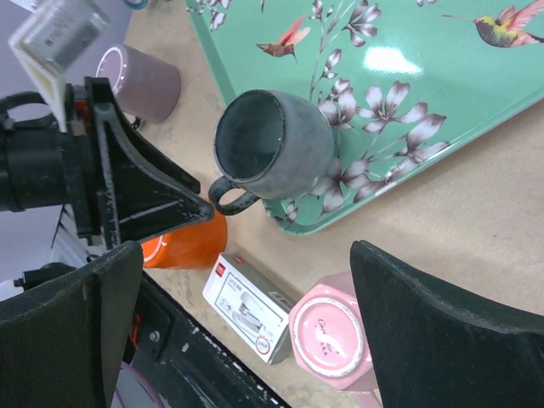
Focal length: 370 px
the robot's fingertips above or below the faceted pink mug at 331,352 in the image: above
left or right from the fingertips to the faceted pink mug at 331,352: right
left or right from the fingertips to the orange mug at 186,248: left
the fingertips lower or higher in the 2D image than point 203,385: higher
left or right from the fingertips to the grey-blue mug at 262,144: right
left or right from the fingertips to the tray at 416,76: right
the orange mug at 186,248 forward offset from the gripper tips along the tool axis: 135 millimetres
